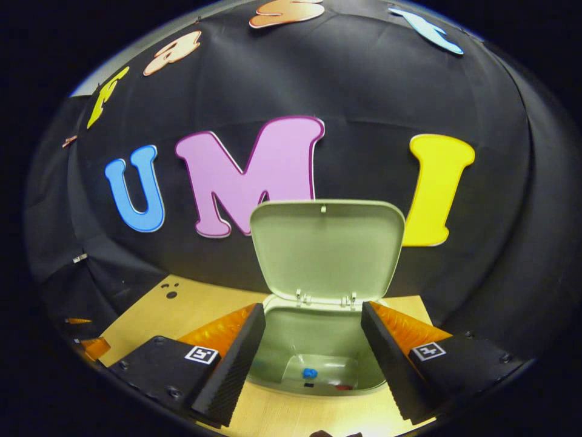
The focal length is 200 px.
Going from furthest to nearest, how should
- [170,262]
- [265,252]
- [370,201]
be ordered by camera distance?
[170,262], [265,252], [370,201]

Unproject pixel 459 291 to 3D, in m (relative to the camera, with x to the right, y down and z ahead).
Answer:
(0.589, 0.289, 0.443)

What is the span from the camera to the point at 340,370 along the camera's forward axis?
303 millimetres

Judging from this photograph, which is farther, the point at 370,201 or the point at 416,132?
the point at 416,132

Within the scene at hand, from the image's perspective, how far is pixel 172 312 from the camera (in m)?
0.538

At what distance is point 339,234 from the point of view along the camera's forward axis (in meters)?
0.226

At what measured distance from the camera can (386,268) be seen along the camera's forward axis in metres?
0.229

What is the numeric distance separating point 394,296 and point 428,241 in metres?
0.266

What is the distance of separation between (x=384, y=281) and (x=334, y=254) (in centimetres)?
9.0

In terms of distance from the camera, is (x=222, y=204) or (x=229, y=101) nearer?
(x=229, y=101)

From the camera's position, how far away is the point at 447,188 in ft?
1.017

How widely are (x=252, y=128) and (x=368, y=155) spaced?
0.234 meters

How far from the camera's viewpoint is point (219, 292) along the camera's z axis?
0.676 meters

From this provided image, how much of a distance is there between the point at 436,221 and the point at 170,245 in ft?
2.620

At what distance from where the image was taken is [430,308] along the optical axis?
0.507m

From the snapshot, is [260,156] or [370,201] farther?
[260,156]

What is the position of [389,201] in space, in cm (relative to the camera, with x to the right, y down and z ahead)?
(20.2, -4.1, 36.3)

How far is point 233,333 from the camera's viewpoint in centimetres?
9.3

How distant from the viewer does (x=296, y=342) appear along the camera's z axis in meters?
0.356

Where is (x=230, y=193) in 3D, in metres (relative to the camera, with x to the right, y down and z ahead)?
(-0.139, -0.063, 0.422)

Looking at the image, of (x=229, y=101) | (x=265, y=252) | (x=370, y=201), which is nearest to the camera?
(x=370, y=201)

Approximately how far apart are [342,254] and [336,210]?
0.068 metres

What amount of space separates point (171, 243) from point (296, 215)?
21.69 inches
